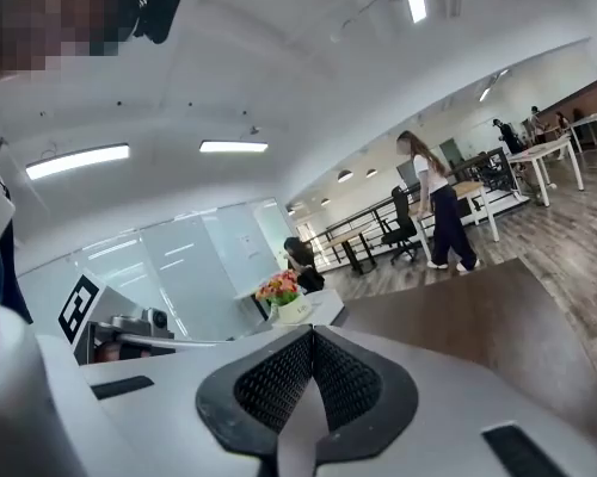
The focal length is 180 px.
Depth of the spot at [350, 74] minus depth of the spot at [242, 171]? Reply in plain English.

Depth difference is -4.6 feet.

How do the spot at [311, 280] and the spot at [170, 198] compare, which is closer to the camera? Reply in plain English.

The spot at [311, 280], it seems.

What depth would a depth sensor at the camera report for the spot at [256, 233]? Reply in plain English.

About 12.4 feet from the camera.

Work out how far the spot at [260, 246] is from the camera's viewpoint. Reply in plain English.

Depth: 12.3 feet.

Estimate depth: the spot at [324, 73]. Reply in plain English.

That's 8.4 feet.

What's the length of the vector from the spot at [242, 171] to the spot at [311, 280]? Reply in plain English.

Looks like 10.3 feet.

